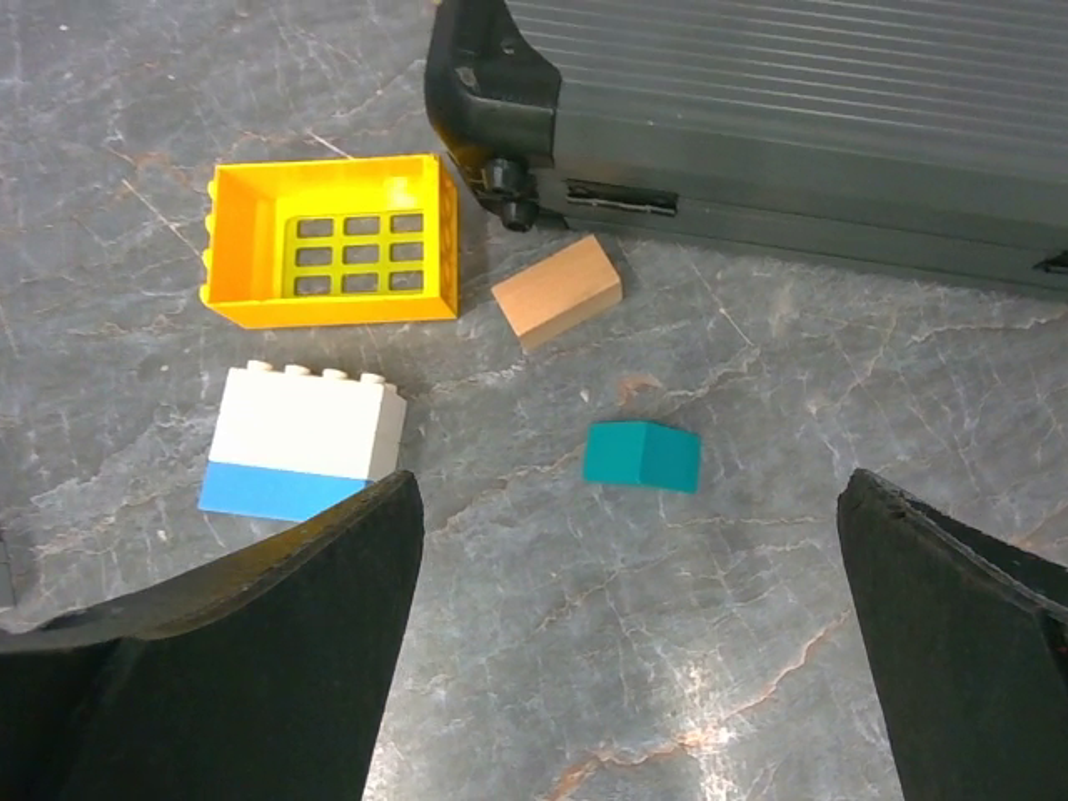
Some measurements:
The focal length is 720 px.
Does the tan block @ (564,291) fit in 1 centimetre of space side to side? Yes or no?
No
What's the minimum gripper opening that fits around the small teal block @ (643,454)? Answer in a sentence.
I'd put it at 2.5 centimetres.
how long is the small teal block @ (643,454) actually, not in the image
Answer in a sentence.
It comes to about 4.9 centimetres.
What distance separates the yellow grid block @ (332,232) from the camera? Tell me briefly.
Around 33.2 centimetres.
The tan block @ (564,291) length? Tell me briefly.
About 5.0 centimetres.
